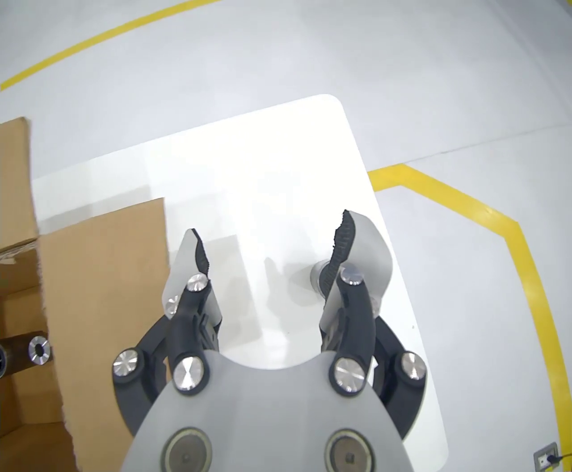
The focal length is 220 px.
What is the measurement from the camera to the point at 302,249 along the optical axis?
31.5 cm

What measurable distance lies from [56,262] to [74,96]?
1704mm

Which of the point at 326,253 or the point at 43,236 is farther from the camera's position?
the point at 326,253

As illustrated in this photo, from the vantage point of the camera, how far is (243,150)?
344 millimetres

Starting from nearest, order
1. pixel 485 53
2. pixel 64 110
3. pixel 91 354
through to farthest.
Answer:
pixel 91 354 → pixel 485 53 → pixel 64 110

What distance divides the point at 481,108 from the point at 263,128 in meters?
1.29

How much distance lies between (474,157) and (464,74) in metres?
0.49

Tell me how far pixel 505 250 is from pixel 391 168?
601mm

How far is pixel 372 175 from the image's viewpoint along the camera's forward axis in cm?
94.4

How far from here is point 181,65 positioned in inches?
46.16

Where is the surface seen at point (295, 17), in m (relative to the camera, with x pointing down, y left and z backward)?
(-1.230, -0.105, -1.167)

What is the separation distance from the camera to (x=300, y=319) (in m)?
0.30

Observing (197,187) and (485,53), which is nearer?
(197,187)

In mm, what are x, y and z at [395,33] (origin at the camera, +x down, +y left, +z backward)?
(-1079, -660, -1087)

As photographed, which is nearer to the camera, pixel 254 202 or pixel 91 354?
pixel 91 354

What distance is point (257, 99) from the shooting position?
1.08 m

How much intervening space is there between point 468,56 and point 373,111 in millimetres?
686

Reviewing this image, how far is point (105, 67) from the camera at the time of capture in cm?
122.9

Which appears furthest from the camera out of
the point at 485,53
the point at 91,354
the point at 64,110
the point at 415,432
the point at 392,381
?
the point at 64,110

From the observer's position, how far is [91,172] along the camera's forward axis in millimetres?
355

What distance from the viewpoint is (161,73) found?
1175 mm

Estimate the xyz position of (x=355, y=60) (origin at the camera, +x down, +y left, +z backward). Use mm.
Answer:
(-883, -412, -1073)

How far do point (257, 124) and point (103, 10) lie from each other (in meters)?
2.12
